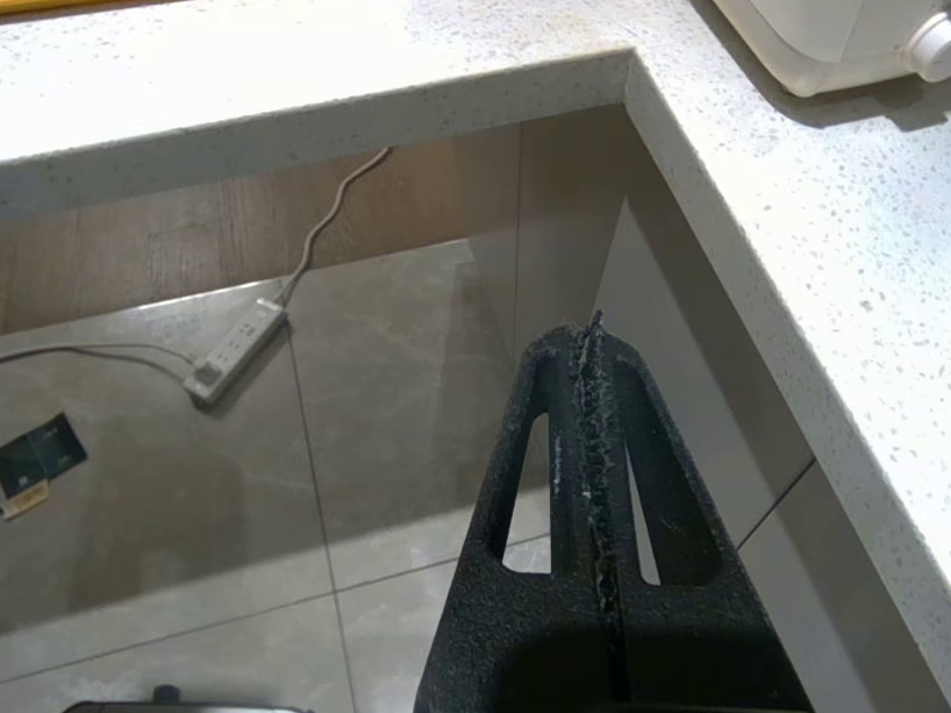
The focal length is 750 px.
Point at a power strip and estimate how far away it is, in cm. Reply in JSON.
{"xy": [216, 369], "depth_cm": 122.7}
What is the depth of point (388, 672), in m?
1.04
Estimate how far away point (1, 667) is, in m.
1.02
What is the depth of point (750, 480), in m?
0.45
